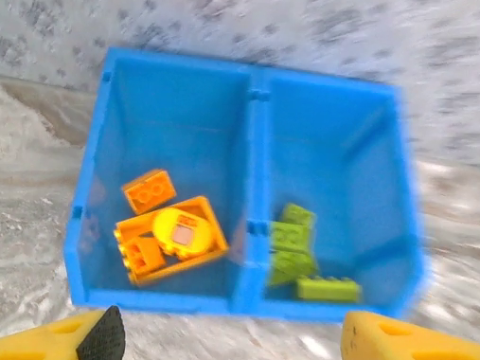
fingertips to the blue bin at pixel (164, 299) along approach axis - 19.0 cm
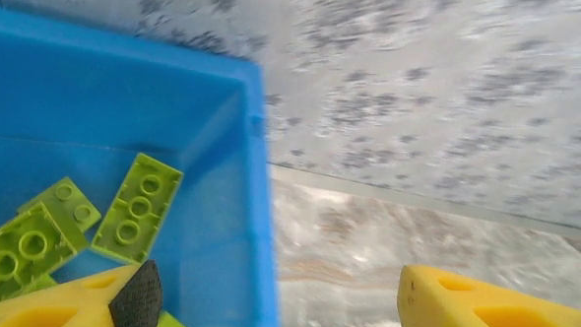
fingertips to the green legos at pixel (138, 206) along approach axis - 12.8 cm
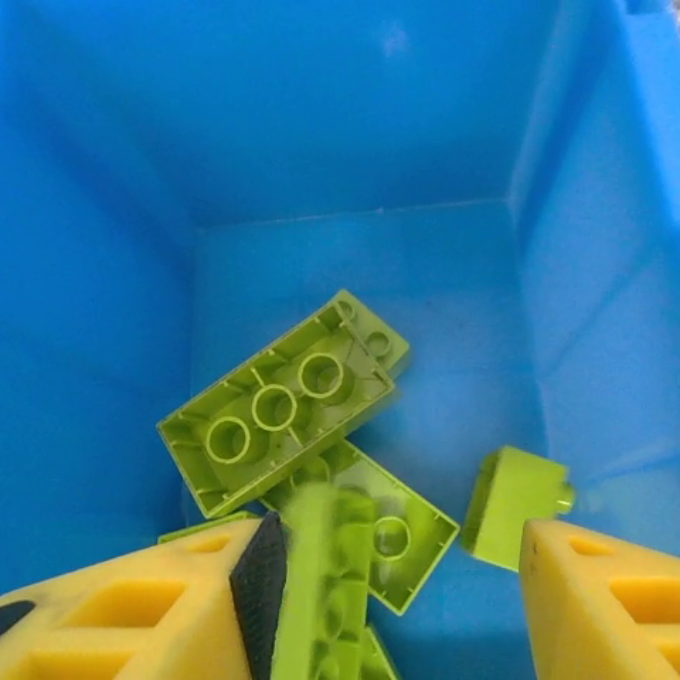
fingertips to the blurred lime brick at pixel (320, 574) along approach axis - 3.8 cm
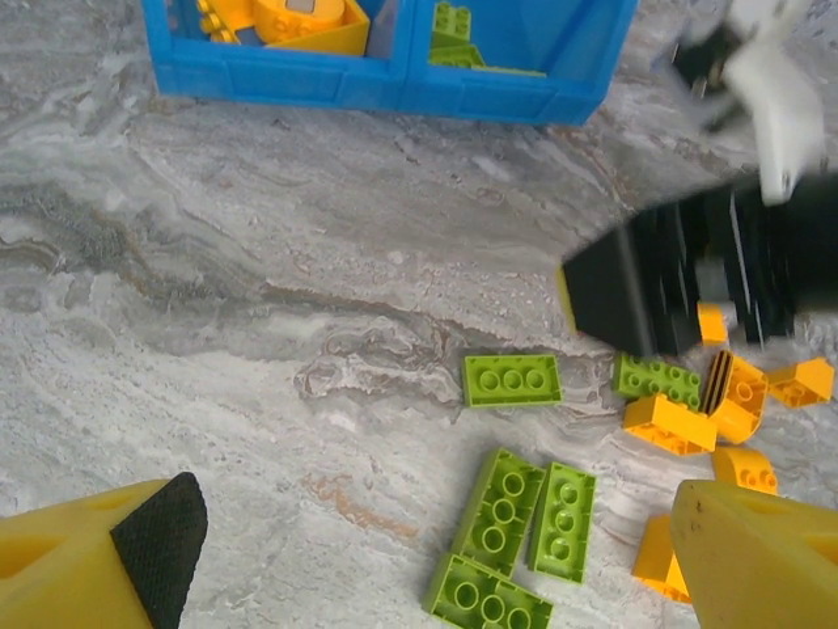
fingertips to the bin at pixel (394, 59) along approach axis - 29.2 cm
